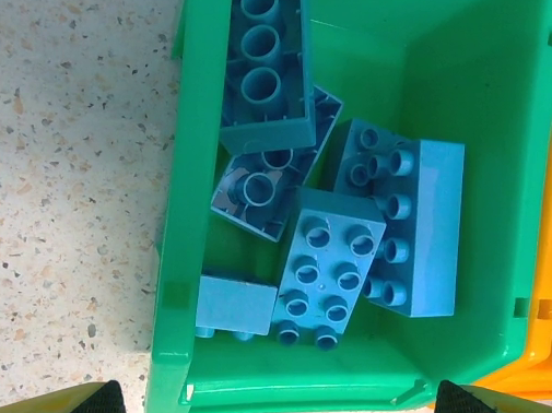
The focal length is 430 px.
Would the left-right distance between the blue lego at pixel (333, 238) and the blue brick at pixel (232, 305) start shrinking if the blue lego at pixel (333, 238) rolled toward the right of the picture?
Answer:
No
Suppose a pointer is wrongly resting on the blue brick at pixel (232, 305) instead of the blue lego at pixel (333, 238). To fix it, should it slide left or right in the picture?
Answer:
Right
